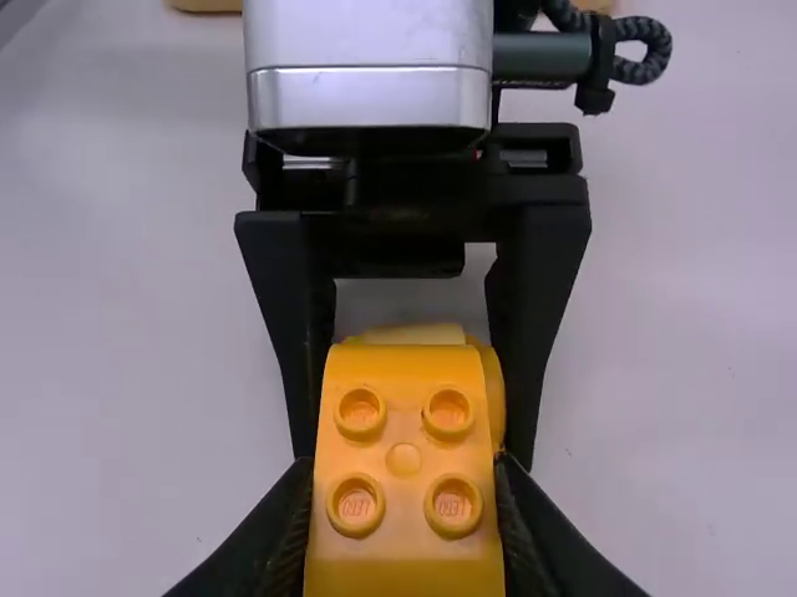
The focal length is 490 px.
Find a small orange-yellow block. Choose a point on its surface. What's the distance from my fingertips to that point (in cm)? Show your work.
Where the fingertips would meet: pixel (403, 483), depth ≈ 9.5 cm
Small orange-yellow block: pixel (405, 521), depth ≈ 7.8 cm
Ahead = object depth - fingertip depth = 7.8 - 9.5 = -1.7 cm
Right of the fingertips ≈ 0.0 cm
Down from the fingertips ≈ 0.0 cm
Straight-line distance = sqrt(ahead^2 + right^2 + down^2) = sqrt((-1.7)^2 + 0.0^2 + 0.0^2) = 1.7 cm
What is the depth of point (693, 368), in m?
0.193
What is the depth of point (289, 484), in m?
0.079
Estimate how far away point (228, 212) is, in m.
0.244
